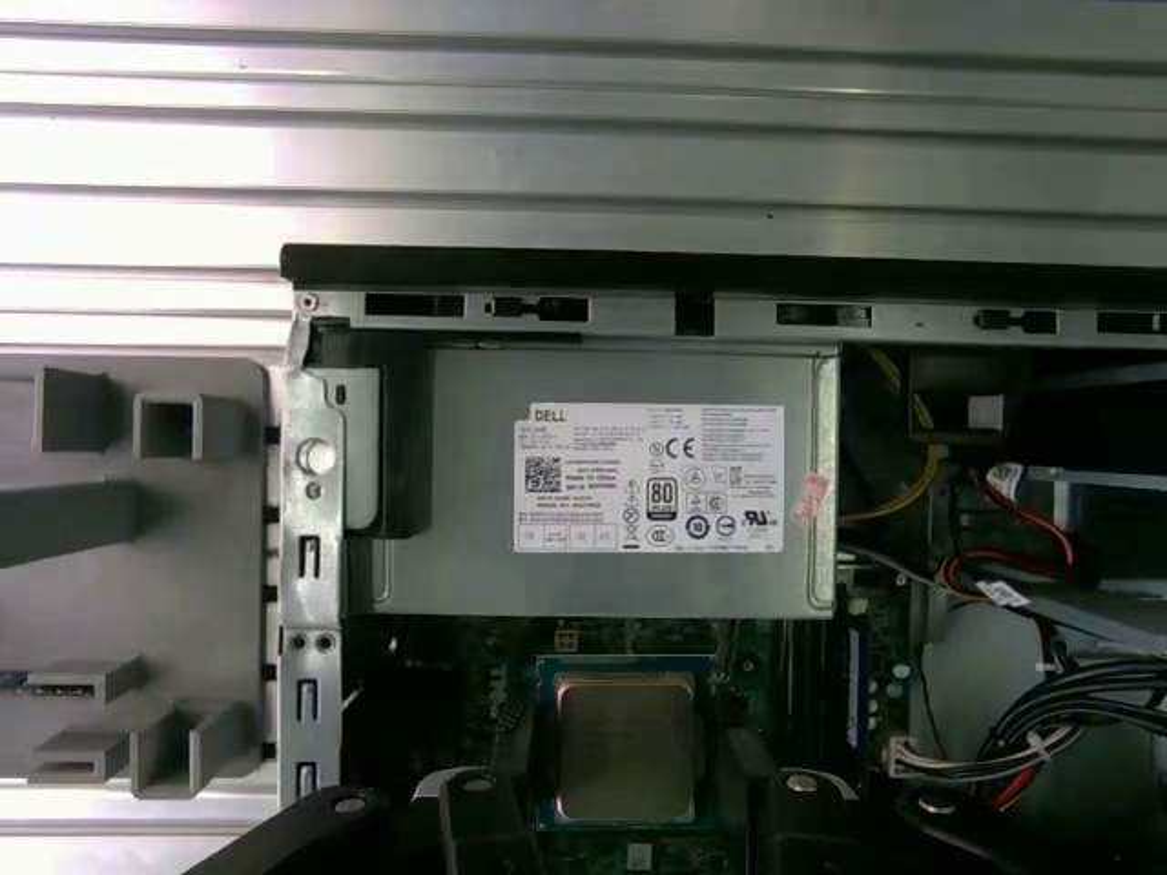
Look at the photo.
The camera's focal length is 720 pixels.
Question: Width across the grey power supply, please. A rough figure will do. Tell me briefly.
Answer: Just about 8cm.

Question: Give the true size of the grey power supply along its longest axis. A rough figure will do. Answer in a sentence.
Answer: I'd guess 12cm.

